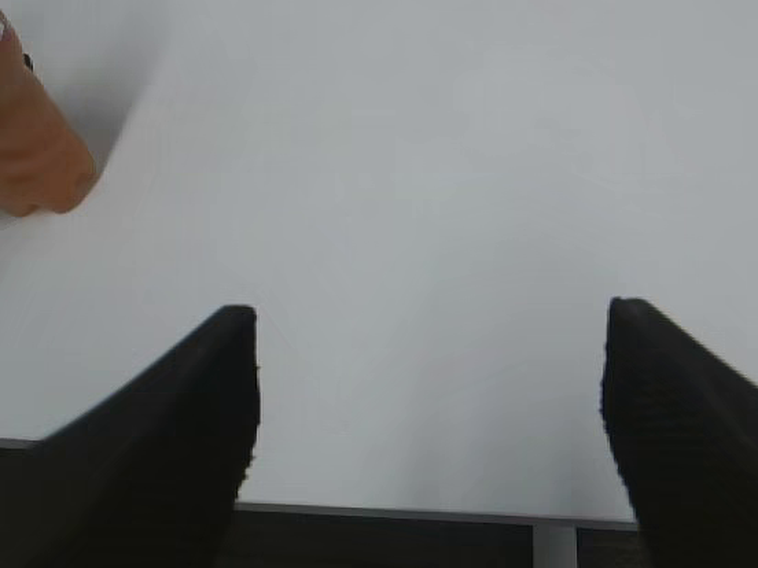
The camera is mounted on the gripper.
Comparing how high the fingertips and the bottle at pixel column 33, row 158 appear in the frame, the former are lower.
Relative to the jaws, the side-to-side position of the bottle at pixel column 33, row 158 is 22.7 cm left.
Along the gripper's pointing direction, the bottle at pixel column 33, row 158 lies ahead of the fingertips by 27.7 cm.
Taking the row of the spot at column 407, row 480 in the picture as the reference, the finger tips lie above it.
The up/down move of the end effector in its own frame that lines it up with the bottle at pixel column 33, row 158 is 6.0 cm down.
